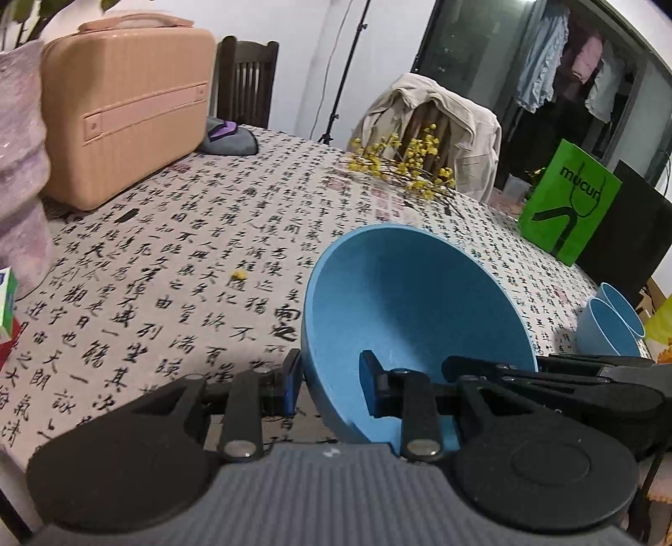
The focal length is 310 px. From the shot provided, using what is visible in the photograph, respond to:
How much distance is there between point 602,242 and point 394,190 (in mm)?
624

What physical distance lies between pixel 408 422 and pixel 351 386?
0.365 feet

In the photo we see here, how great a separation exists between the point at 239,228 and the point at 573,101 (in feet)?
12.14

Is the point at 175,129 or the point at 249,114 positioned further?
the point at 249,114

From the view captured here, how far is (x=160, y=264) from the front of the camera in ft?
1.01

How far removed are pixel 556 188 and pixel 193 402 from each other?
2.653 feet

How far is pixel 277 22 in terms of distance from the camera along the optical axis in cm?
91.5

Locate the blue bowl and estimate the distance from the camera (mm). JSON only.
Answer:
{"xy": [416, 319], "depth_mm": 216}

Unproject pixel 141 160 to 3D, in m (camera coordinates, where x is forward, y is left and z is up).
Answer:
(0.379, 0.285, 0.177)

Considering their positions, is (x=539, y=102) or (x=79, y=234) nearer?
(x=79, y=234)

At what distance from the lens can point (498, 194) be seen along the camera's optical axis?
3332mm

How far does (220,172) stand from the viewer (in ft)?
1.63

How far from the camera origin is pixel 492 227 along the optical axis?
0.66 metres

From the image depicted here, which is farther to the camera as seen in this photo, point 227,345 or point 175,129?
point 175,129

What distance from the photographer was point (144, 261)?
30.6 centimetres

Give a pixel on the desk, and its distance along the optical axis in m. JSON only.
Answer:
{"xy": [202, 269], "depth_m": 0.321}

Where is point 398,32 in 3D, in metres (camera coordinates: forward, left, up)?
(1.409, -0.388, 1.473)

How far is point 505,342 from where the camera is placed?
0.602 feet

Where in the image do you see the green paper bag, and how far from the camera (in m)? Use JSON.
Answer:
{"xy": [567, 202], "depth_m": 0.588}

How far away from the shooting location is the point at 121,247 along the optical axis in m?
0.31
